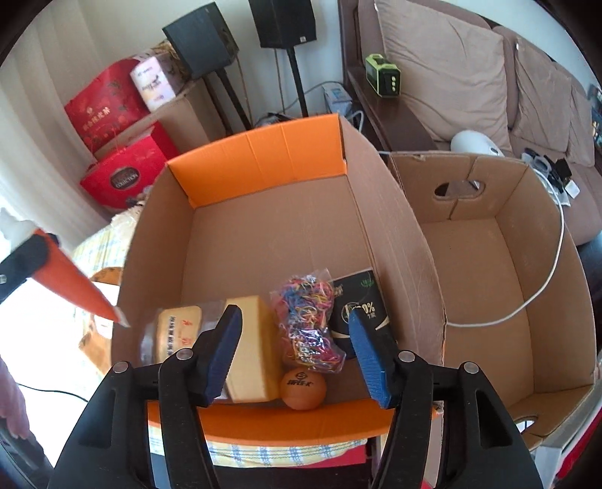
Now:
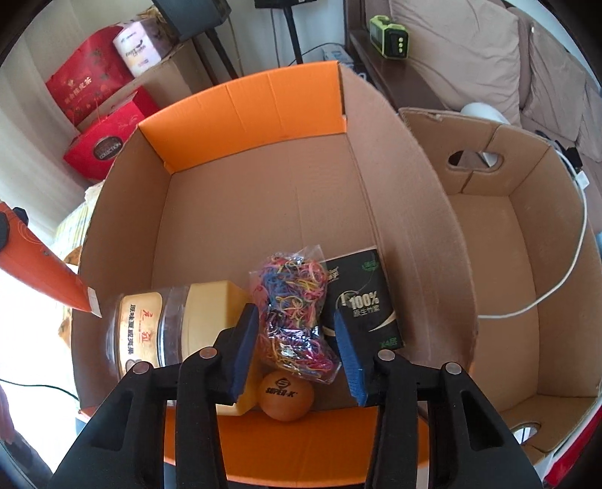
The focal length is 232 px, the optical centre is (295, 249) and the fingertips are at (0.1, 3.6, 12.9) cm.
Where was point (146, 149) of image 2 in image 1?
[174, 185]
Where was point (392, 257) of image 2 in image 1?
[385, 276]
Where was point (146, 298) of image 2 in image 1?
[186, 310]
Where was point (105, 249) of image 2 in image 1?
[142, 270]
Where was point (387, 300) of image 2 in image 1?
[382, 308]
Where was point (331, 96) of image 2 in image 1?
[333, 144]
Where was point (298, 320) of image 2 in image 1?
[313, 324]
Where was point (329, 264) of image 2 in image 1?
[335, 283]
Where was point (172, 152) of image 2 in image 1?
[196, 189]
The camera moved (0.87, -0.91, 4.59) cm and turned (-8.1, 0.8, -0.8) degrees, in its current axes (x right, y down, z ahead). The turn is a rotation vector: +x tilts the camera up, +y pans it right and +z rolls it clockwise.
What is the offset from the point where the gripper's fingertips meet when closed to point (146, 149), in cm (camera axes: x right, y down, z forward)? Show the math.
Same point in image 1: (174, 185)
Lens distortion: too large to triangulate
Depth by eye ≈ 21.7 cm
Right of the camera ≈ -17.8 cm
Down from the camera ≈ -12.1 cm
From the fingertips = (right, down, depth) − fingertips = (-17.8, -12.1, 21.7) − (0.1, 3.6, 12.9) = (-17.9, -15.7, 8.8) cm
Would the fingertips close on that exact spot? no
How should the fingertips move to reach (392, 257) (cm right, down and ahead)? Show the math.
Same point in image 1: (385, 276)
Lens distortion: too large to triangulate
Depth by eye ≈ 16.7 cm
Right of the camera ≈ 7.5 cm
Down from the camera ≈ 0.6 cm
From the fingertips = (right, down, depth) − fingertips = (7.5, 0.6, 16.7) − (0.1, 3.6, 12.9) = (7.4, -3.0, 3.8) cm
Would the fingertips close on that exact spot? no
